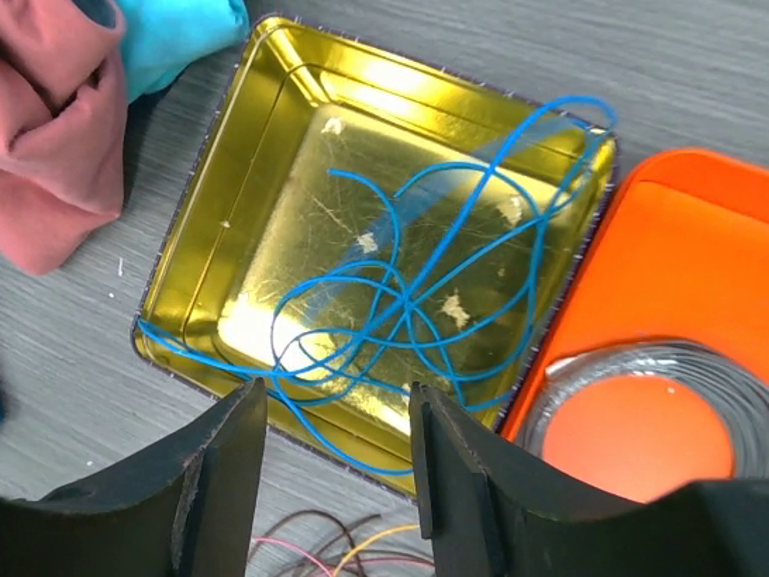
Operator: sideways move needed to align with the orange tray seen at (692,255)? Roughly is fine. Don't use digits.
Robot: right by sixteen centimetres
Operator: tcp to the gold tin seen at (320,100) along the approach axis, how far
Roughly is fine. Don't use digits.
Robot: twenty centimetres
Operator: Hey, is the hand aimed at the gold tin seen at (320,100) to within about 4 centimetres?
Robot: yes
Operator: how far do I still have to push forward to be even with the orange tray seen at (692,255)
Roughly is fine. Don't use digits.
Robot: eleven centimetres
